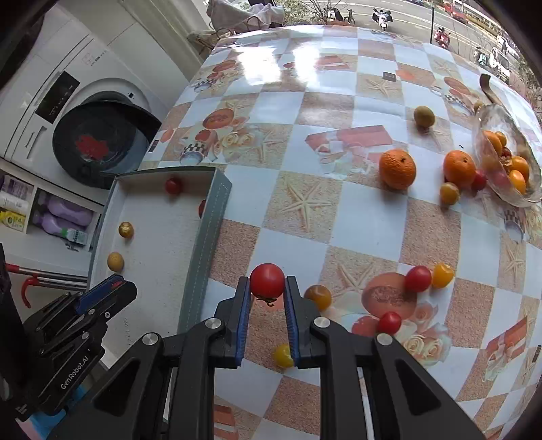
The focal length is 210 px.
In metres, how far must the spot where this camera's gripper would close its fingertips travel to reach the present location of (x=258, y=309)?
0.064

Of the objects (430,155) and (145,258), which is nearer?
(430,155)

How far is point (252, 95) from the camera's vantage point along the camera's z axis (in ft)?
0.839

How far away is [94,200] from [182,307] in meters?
0.901

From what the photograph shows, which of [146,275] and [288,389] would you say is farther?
[146,275]

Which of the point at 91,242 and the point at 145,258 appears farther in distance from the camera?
the point at 91,242

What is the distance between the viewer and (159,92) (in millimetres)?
842

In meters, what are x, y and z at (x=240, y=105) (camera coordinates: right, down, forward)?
(-0.036, -0.180, 0.258)

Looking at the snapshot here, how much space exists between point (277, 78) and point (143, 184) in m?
0.260

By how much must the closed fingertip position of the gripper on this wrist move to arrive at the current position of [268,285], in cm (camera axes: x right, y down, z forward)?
(0.0, -0.8, -2.0)

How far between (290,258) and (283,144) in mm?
125

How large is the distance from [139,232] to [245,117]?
0.699 feet

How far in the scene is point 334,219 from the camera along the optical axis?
0.591 ft

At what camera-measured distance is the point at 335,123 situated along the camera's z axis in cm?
20.2

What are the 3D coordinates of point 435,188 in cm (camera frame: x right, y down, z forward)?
(16.8, -4.3, 15.2)

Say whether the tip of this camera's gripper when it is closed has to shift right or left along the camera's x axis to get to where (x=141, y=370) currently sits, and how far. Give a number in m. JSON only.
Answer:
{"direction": "left", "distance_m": 0.040}

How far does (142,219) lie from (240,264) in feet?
0.542

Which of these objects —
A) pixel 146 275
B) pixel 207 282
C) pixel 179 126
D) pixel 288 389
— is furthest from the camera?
pixel 179 126

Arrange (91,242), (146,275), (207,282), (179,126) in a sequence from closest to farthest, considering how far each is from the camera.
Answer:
(207,282) → (146,275) → (179,126) → (91,242)

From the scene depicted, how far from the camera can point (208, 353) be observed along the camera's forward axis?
0.200 ft

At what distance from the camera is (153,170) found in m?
0.231

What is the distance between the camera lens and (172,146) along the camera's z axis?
0.282m

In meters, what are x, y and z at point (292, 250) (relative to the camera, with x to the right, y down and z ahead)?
(0.024, 0.018, 0.186)

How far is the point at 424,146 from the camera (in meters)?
0.163

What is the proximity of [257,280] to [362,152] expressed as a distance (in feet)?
0.546

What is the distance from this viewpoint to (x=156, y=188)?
0.860ft

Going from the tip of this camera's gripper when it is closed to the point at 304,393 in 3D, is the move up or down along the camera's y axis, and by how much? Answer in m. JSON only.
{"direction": "down", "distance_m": 0.113}
